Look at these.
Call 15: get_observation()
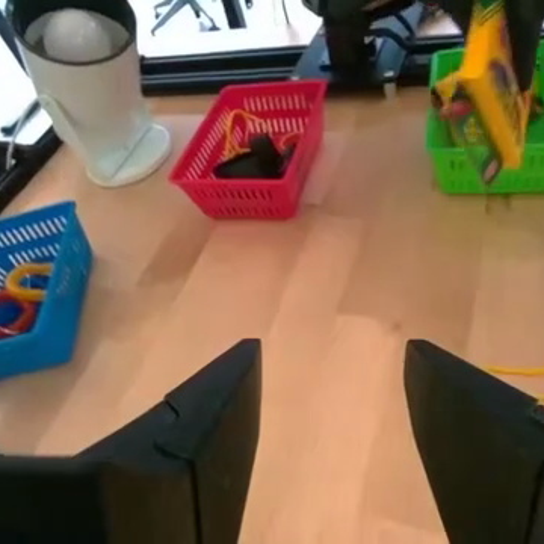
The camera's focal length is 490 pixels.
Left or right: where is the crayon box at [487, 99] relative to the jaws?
right

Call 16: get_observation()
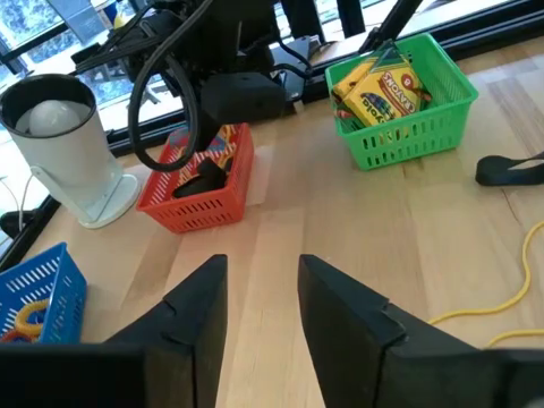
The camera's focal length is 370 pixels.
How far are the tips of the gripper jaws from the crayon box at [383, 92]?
0.327 meters

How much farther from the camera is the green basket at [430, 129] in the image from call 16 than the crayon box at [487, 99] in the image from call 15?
0.068 meters

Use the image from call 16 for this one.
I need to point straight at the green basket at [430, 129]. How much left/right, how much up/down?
right by 0.168 meters, up by 0.010 meters

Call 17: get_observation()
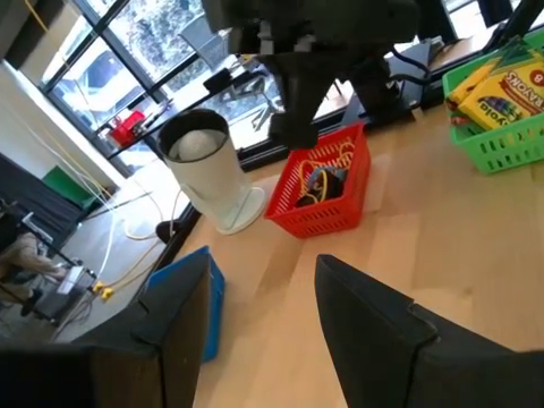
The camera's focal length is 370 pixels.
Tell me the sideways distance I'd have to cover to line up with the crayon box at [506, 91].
right by 0.265 meters

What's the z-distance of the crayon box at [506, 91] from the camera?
0.358 meters

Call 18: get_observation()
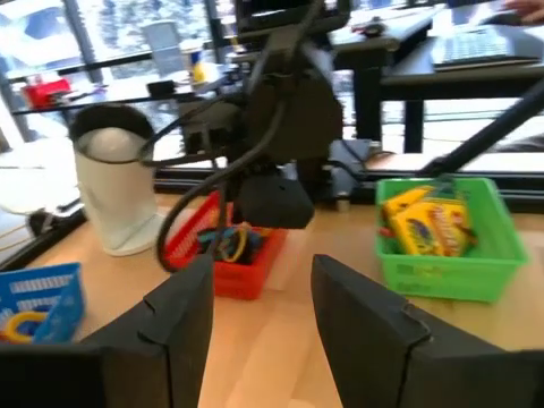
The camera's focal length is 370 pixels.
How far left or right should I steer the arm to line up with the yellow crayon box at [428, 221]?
right by 0.189 meters

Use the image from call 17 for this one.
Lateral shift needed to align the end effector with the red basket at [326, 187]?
right by 0.106 meters

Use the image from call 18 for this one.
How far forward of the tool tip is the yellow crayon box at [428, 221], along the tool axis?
0.241 meters

